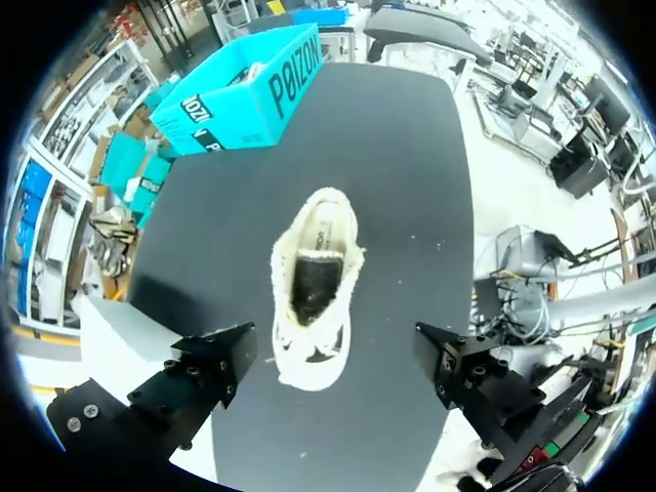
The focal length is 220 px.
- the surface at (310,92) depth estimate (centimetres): 42.9
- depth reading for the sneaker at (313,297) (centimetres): 23.4
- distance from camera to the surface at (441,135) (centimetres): 36.2
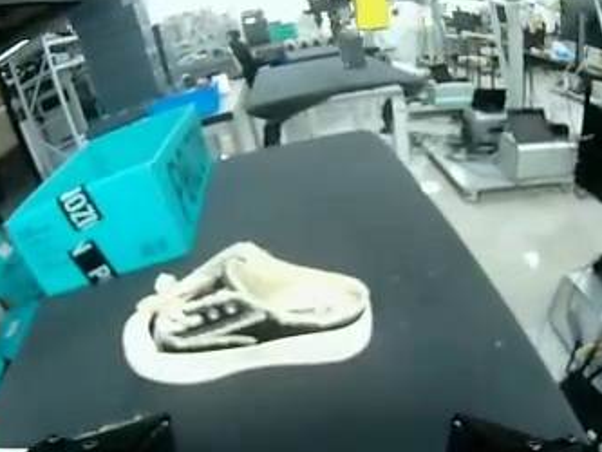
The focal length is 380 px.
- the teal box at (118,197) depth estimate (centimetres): 49.5
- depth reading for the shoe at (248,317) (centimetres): 31.0
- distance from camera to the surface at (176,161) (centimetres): 59.0
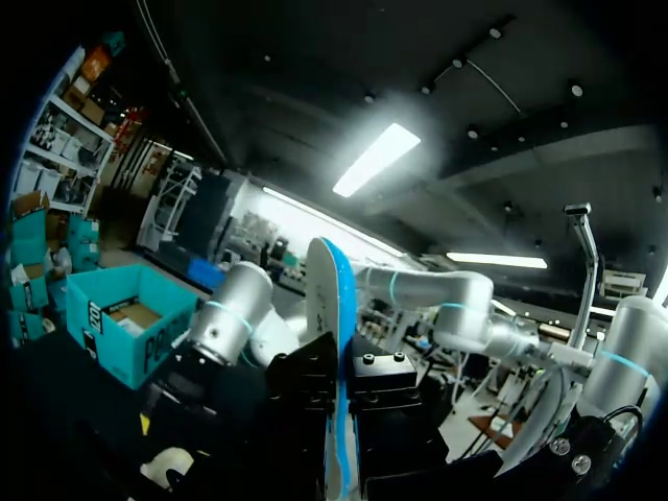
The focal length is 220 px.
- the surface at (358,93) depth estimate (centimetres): 188.2
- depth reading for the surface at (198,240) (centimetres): 155.6
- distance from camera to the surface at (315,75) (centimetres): 179.2
